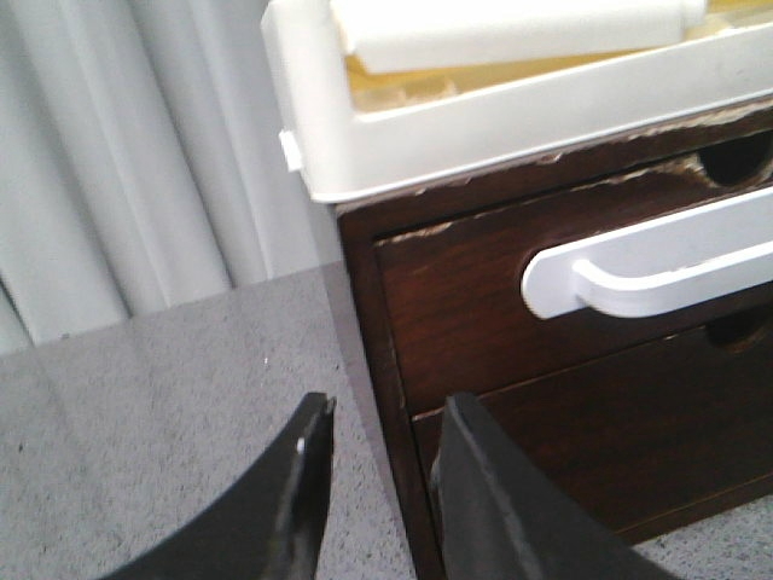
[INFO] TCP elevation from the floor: 19.9 cm.
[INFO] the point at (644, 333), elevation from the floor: 12.3 cm.
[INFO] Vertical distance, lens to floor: 27.2 cm.
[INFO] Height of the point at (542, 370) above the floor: 12.1 cm.
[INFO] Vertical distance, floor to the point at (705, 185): 18.4 cm.
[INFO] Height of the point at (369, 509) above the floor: 0.0 cm.
